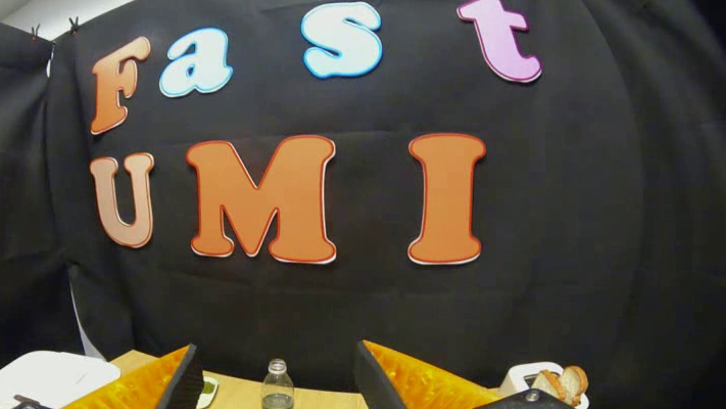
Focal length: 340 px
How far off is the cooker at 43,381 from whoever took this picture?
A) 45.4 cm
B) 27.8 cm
B) 27.8 cm
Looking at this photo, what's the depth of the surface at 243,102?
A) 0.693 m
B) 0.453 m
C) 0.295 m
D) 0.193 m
A) 0.693 m
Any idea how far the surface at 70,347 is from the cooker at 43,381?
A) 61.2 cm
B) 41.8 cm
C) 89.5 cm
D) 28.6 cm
A) 61.2 cm
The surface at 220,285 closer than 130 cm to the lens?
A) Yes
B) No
A) Yes
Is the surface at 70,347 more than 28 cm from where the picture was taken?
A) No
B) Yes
B) Yes
